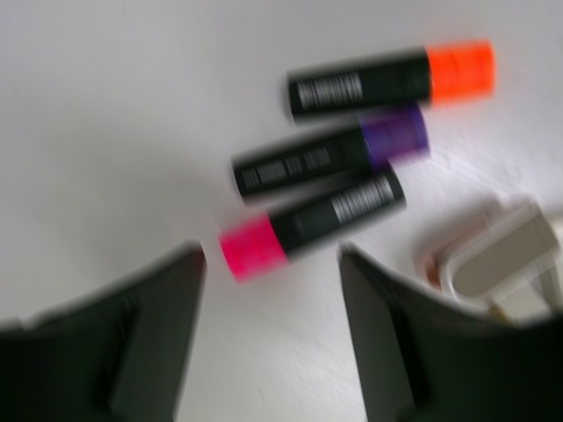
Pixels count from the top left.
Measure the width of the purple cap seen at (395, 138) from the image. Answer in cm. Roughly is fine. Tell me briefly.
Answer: roughly 3 centimeters
